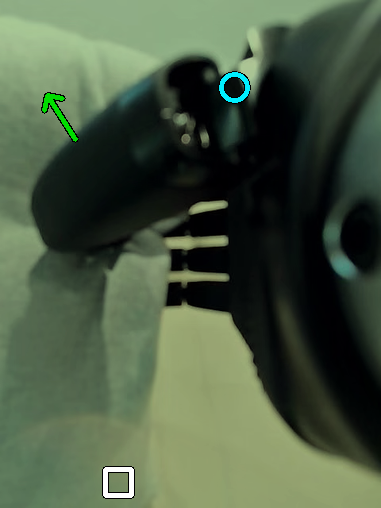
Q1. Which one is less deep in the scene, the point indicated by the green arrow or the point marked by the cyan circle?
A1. From the camera's viewpoint, the closer of the point indicated by the green arrow and the point marked by the cyan circle is the point marked by the cyan circle.

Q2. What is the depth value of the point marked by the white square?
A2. The range from the camera to the point marked by the white square is 130 mm.

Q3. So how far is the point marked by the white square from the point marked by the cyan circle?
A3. The real-world distance between the point marked by the white square and the point marked by the cyan circle is approximately 188 mm.

